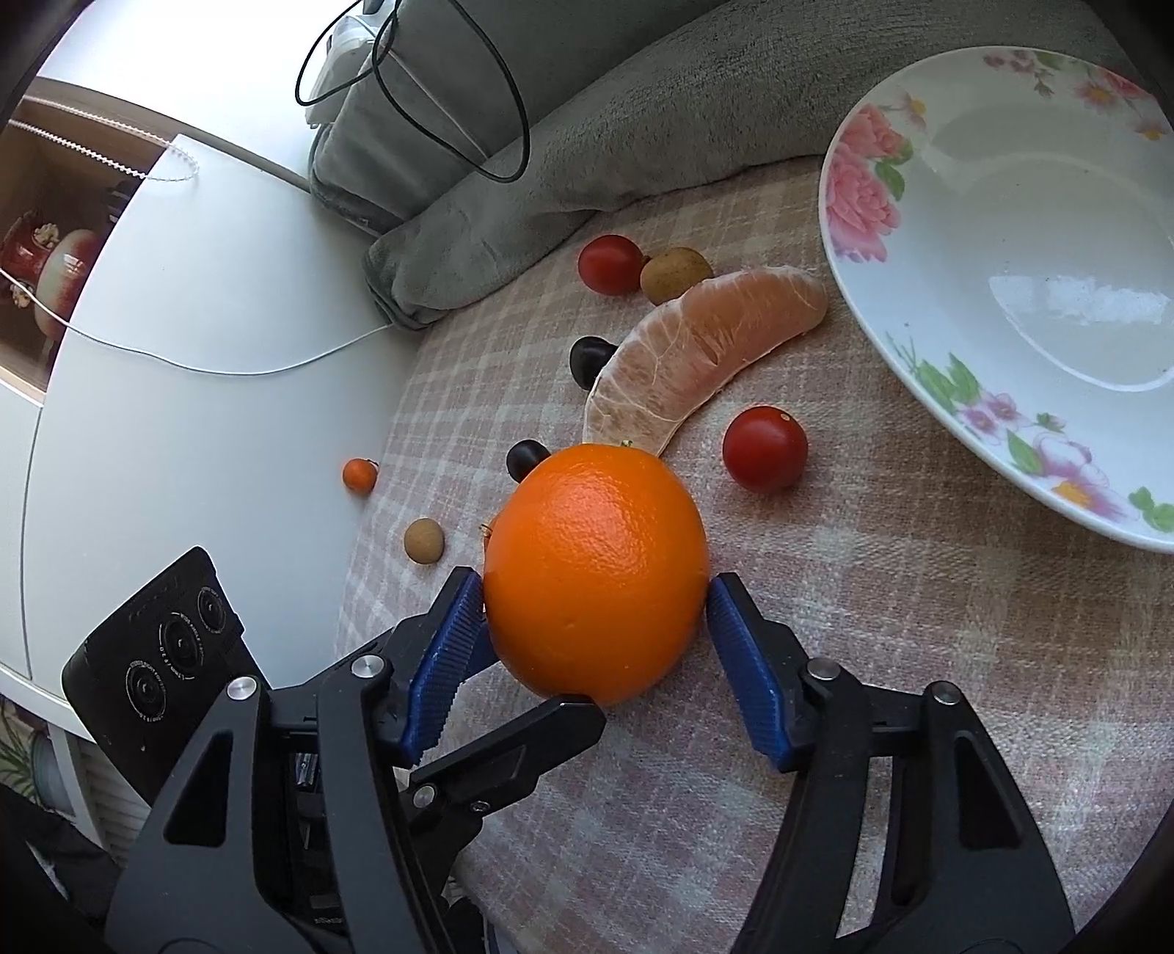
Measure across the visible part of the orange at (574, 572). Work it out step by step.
Actual size ≈ 5.8 cm
Endpoints: (484, 565), (708, 583)
Size in pixels = √((708 − 484)² + (583 − 565)²) = 225 px
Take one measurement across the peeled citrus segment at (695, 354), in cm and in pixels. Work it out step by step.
Actual size ≈ 3.6 cm
Endpoints: (657, 307), (722, 387)
Size in pixels = √((722 − 657)² + (387 − 307)²) = 103 px
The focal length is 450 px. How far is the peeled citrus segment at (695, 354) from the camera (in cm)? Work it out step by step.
Distance = focal length × actual size / size in pixels = 450 × 3.6 / 103 = 15.7 cm
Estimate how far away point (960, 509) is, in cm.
8.6
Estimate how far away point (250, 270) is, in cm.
32.1
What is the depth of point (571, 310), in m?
0.241
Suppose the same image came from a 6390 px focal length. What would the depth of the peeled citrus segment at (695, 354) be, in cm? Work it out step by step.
Distance = focal length × actual size / size in pixels = 6390 × 3.6 / 103 = 223.3 cm
